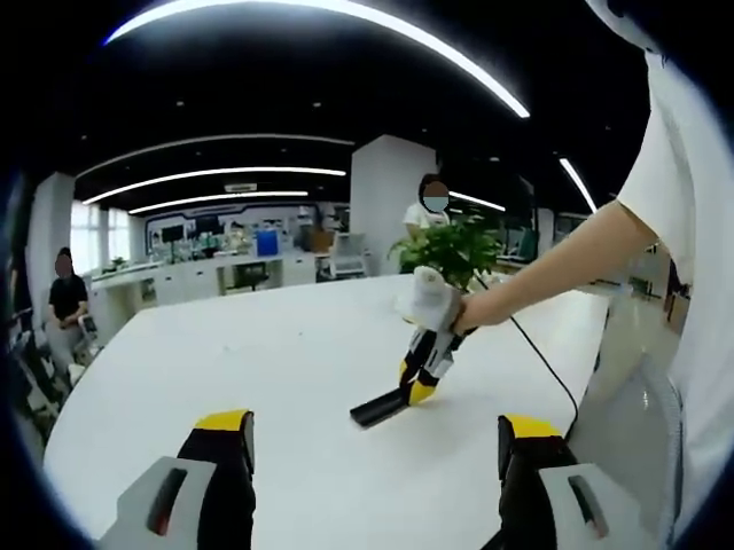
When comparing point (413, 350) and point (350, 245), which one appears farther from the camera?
point (350, 245)

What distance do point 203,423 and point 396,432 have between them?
0.282 meters

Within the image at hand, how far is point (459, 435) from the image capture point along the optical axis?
283 millimetres

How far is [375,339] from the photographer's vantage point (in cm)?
59.6

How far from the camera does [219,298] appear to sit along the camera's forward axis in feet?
3.025

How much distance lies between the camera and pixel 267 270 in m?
2.989

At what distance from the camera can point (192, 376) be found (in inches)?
14.50

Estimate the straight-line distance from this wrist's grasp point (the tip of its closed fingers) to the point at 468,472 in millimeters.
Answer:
218

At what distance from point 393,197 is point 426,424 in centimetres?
297.8

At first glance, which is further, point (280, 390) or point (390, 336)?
point (390, 336)

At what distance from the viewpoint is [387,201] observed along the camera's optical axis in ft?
9.494

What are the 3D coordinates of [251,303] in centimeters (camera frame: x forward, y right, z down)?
(86.7, -50.5, 3.4)

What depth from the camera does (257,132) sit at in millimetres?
2393

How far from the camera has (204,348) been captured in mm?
484

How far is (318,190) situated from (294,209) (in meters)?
0.611

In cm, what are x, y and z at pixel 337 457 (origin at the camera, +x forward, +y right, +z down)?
(25.0, -5.2, 20.4)

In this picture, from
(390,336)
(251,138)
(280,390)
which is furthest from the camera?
(251,138)

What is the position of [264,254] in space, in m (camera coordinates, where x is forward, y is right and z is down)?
(2.723, -1.414, -0.487)

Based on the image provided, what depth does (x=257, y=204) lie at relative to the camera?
4204 millimetres

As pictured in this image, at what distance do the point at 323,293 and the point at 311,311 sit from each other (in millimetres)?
229

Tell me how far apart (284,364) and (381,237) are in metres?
2.723

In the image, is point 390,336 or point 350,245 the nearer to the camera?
point 390,336

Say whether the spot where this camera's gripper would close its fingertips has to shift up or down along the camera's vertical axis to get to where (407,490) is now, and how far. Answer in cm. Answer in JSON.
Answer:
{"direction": "down", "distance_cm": 16.7}

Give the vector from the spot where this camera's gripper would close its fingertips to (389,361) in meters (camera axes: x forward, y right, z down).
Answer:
(0.370, 0.023, 0.090)

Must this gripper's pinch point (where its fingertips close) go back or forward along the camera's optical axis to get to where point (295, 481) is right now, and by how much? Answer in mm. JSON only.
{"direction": "forward", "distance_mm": 81}

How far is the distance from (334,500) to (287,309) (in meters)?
0.698

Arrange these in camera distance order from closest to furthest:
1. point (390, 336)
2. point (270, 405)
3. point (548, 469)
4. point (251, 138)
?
point (548, 469)
point (270, 405)
point (390, 336)
point (251, 138)
